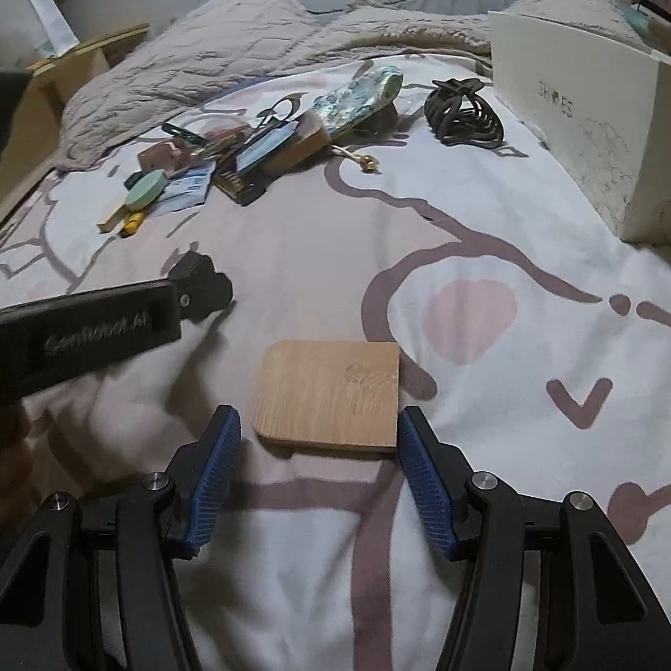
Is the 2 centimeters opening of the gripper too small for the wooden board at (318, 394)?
Yes
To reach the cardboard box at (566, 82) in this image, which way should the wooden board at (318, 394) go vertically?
up
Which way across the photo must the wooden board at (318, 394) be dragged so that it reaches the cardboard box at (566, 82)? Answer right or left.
right
